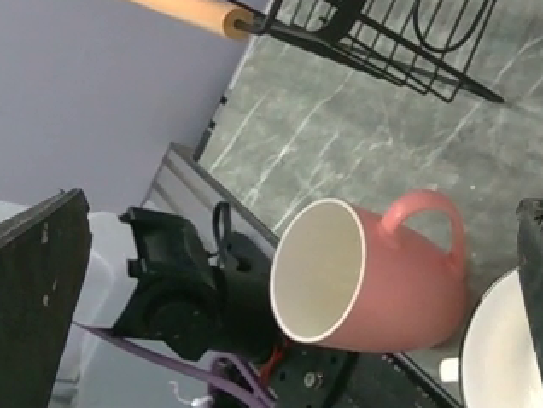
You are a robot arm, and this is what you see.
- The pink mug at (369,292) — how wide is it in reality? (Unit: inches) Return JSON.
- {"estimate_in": 3.2}
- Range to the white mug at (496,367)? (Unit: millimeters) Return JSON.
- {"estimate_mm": 386}
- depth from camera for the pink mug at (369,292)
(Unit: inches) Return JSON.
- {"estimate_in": 15.6}
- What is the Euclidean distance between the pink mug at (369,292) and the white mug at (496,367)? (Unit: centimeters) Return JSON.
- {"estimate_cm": 7.6}
